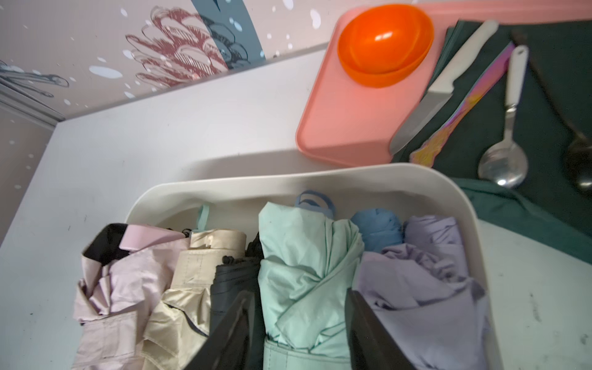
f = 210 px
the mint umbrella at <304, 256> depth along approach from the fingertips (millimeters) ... 51
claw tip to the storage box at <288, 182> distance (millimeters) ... 135
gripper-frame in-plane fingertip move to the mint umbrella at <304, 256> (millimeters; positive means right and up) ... (+5, -25)
